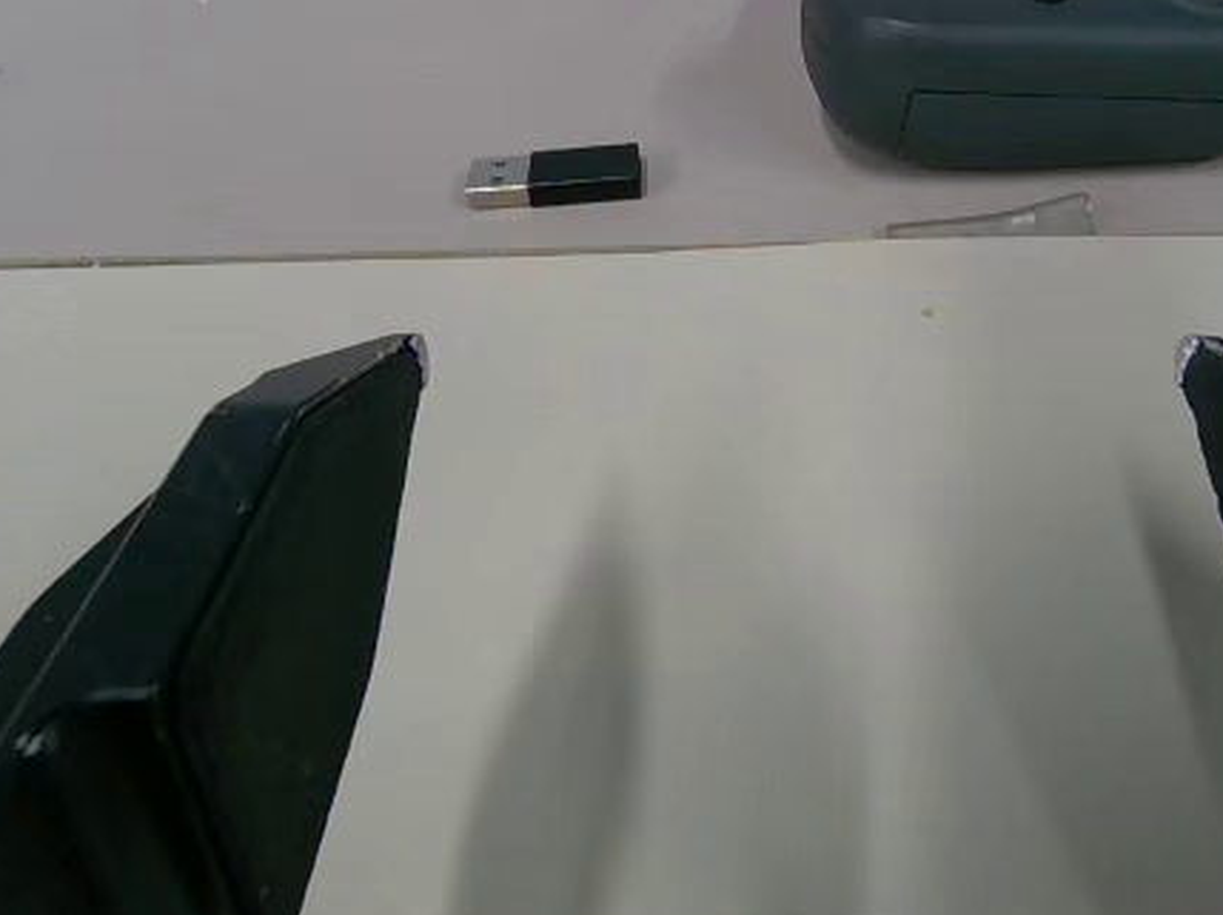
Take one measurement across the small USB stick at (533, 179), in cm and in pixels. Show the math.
Real size ≈ 3.5 cm
Opposite edges: (462, 185), (644, 170)
Apparent size = √((644 − 462)² + (185 − 170)²) = 183 px
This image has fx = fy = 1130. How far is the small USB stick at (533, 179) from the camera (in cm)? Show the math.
Distance = focal length × real size ÷ apparent size = 1130 × 3.5 ÷ 183 = 21.6 cm
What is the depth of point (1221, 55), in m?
0.193
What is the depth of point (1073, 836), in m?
0.113
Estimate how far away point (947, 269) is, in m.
0.192
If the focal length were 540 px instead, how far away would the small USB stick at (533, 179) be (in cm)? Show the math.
Distance = focal length × real size ÷ apparent size = 540 × 3.5 ÷ 183 = 10.3 cm
